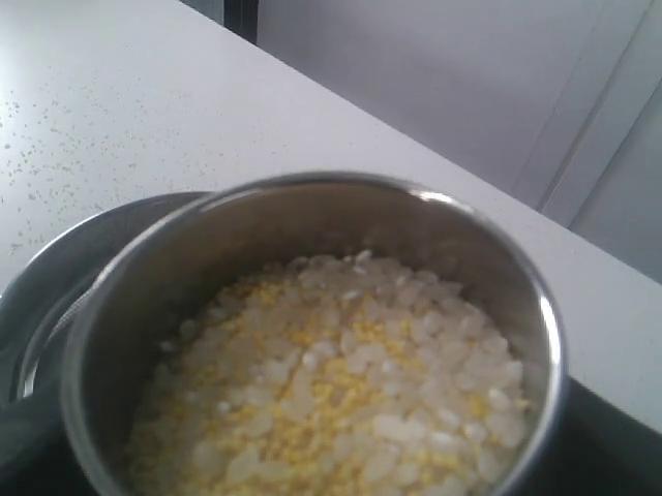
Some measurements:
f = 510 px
Query: Quick one: the spot at [219, 159] nearer the lens than the spot at [477, 312]? Return a boolean.
Result: False
Query: Distance of the spot at [277, 66] relative to the spot at [200, 456]?
Result: Approx. 64.8 cm.
Query: What's the camera's distance to the spot at [200, 456]?
Result: Approx. 6.6 cm.
Query: Could you estimate how far the spot at [62, 312] is from the camera?
Result: Approx. 32.3 cm.
Query: Not the pixel distance, the real one: how far is the spot at [62, 312] from the spot at [235, 66]?
Result: Approx. 41.3 cm.
